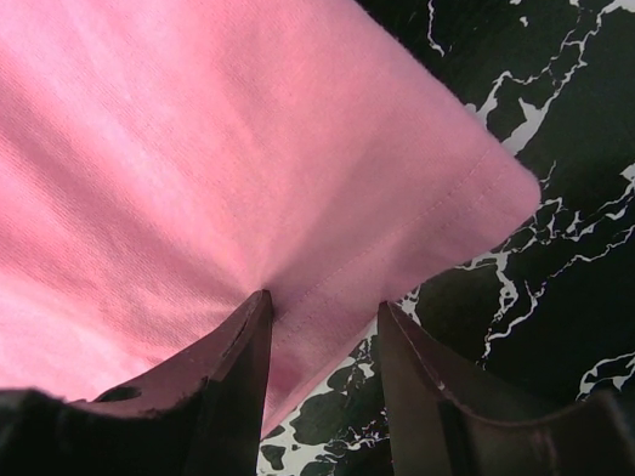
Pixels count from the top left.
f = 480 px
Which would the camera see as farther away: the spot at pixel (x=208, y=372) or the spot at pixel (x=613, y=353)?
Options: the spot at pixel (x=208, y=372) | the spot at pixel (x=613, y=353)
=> the spot at pixel (x=613, y=353)
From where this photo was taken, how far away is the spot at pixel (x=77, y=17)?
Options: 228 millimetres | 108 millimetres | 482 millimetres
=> 108 millimetres
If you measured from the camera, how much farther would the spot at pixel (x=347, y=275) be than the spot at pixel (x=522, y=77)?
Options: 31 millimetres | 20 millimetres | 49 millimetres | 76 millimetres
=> 20 millimetres
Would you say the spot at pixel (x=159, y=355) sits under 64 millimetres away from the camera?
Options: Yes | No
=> No
